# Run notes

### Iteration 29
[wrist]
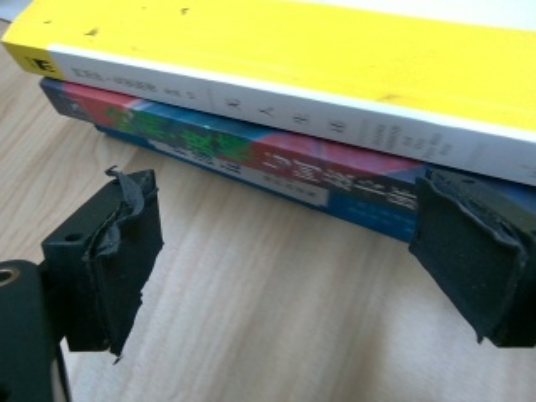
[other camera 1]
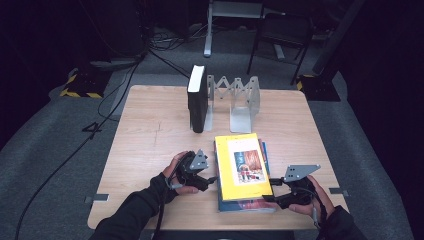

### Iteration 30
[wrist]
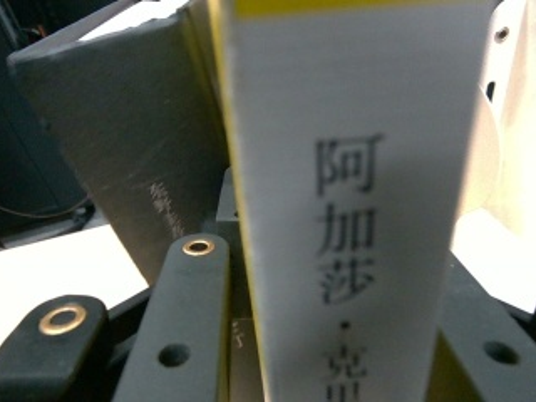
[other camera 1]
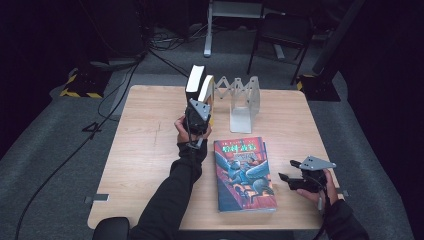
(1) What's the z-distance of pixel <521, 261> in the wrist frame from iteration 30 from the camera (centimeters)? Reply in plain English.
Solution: Pixel <521, 261> in the wrist frame from iteration 30 lies at roughly 26.9 cm from the camera.

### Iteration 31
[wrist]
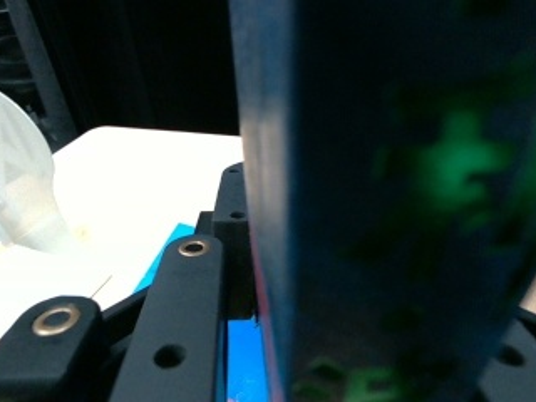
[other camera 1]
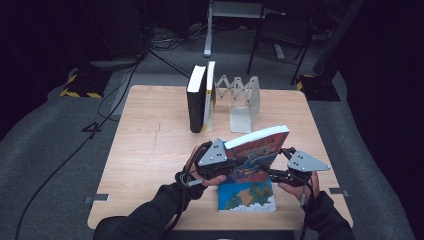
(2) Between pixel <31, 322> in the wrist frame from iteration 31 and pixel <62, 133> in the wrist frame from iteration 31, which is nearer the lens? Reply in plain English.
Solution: Of pixel <62, 133> in the wrist frame from iteration 31 and pixel <31, 322> in the wrist frame from iteration 31, the lower depth value goes to pixel <31, 322> in the wrist frame from iteration 31.
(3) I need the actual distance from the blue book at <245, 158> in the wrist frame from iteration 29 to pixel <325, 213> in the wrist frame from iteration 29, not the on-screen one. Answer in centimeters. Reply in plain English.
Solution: distance from the blue book at <245, 158> in the wrist frame from iteration 29 to pixel <325, 213> in the wrist frame from iteration 29 is roughly 4.6 cm
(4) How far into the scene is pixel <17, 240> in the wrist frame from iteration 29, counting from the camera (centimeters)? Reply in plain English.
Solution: Along the camera's viewing axis, pixel <17, 240> in the wrist frame from iteration 29 is 15.8 cm out.
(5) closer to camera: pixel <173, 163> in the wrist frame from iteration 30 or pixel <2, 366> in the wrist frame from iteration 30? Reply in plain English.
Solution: Weighing pixel <173, 163> in the wrist frame from iteration 30 against pixel <2, 366> in the wrist frame from iteration 30 for camera distance, the nearer is pixel <2, 366> in the wrist frame from iteration 30.
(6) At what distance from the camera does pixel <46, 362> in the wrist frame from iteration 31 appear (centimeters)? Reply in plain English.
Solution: From the lens, pixel <46, 362> in the wrist frame from iteration 31 is about 5.2 cm away.
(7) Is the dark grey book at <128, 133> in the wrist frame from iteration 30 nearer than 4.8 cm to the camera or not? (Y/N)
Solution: N
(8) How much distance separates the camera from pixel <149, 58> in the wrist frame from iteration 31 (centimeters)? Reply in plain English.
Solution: Pixel <149, 58> in the wrist frame from iteration 31 sits 120.0 cm from the camera.
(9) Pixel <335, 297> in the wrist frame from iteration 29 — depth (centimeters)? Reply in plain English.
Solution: The depth of pixel <335, 297> in the wrist frame from iteration 29 is 13.3 cm.
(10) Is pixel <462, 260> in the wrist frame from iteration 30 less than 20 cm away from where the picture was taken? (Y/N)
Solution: N
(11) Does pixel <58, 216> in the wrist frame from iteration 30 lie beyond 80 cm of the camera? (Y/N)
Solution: Y
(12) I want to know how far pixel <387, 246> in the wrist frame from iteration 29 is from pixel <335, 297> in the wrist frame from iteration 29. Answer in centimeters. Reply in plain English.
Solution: Pixel <387, 246> in the wrist frame from iteration 29 and pixel <335, 297> in the wrist frame from iteration 29 sit about 2.9 cm from each other.
